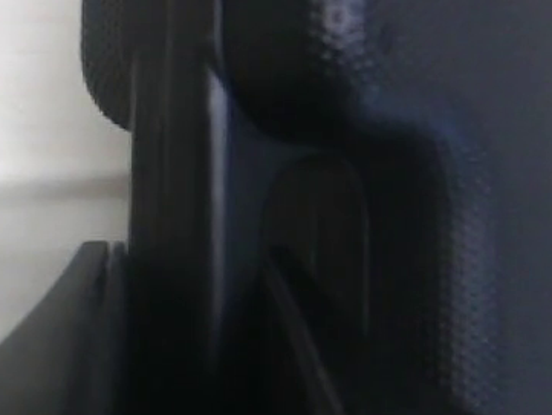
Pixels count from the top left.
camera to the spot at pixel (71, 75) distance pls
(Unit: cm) Approximately 22.2 centimetres.
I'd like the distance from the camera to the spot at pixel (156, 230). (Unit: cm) Approximately 10.5 centimetres.
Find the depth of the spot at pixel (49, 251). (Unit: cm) Approximately 22.0 centimetres.
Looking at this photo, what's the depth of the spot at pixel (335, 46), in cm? Approximately 9.4 centimetres.
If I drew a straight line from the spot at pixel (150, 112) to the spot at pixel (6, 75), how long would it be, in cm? Approximately 12.8 centimetres.
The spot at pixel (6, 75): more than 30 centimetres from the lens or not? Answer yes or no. No.
